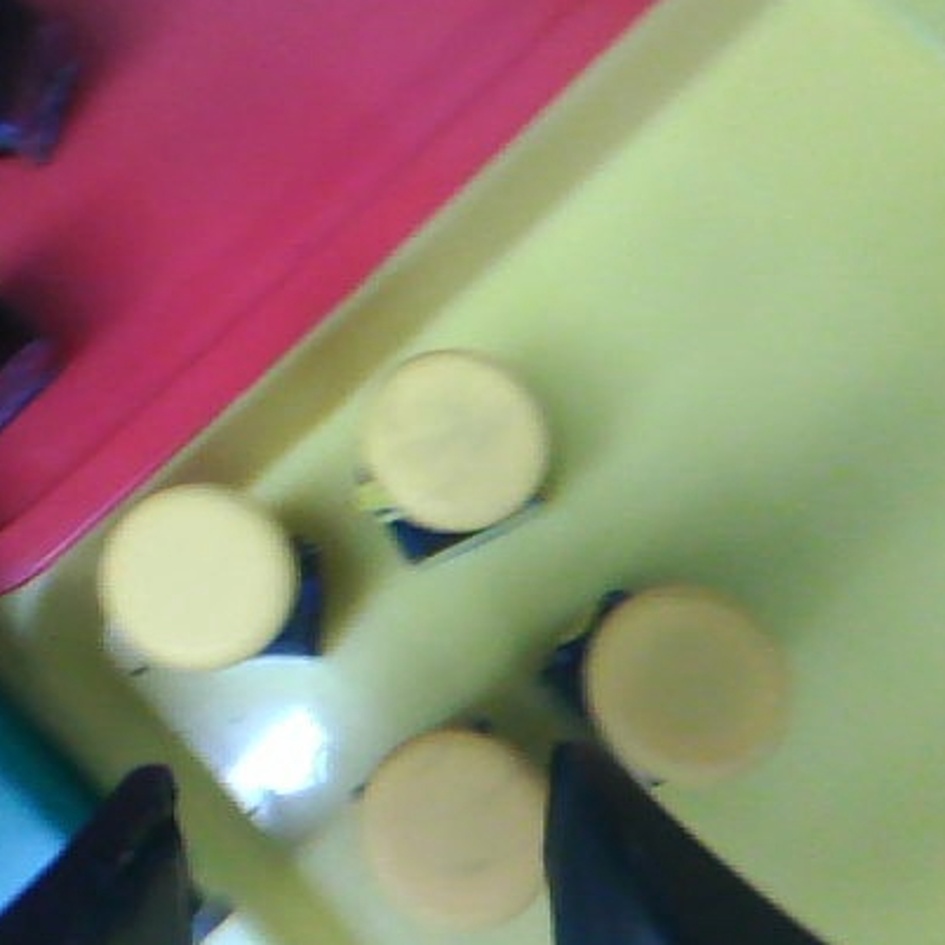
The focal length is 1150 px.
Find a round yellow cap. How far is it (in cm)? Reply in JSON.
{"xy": [457, 433], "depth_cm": 23.2}
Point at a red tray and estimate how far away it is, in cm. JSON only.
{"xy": [257, 144], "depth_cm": 32.4}
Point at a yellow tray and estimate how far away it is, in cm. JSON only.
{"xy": [795, 292], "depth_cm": 30.8}
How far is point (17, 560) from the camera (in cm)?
27.8
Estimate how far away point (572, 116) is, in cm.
29.5
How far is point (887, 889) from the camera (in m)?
0.285
